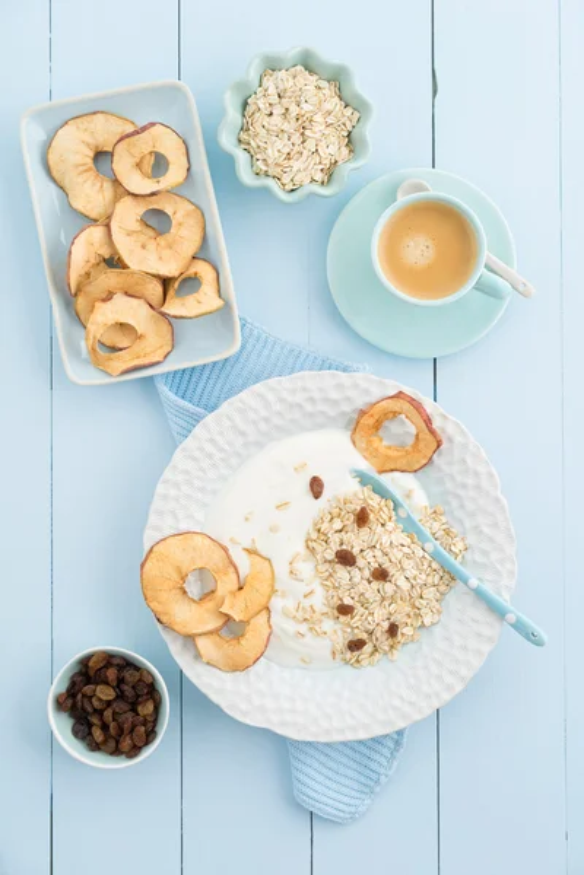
Measure the width of the white ceramic plate @ [343, 684] from the image. I need it in inches.
10.6
Measure the width of the muesli pile @ [375, 576] from the image. I need it in inches.
4.8
Measure the width of the white rectangular tray from the image. I need it in inches.
5.2
Measure the width of the blue saucer from the image. I need it in inches.
5.5
How long is the spoon @ [451, 562] in actual size? I need it in inches.
7.4
What is the length of the white rectangular tray at its widest or tallest, whichever is longer? I need it in inches.
8.2
What's the as-the-crow-flies distance from the white ceramic plate @ [343, 684] to the white rectangular tray @ [70, 222]? I need it in inches.
15.6
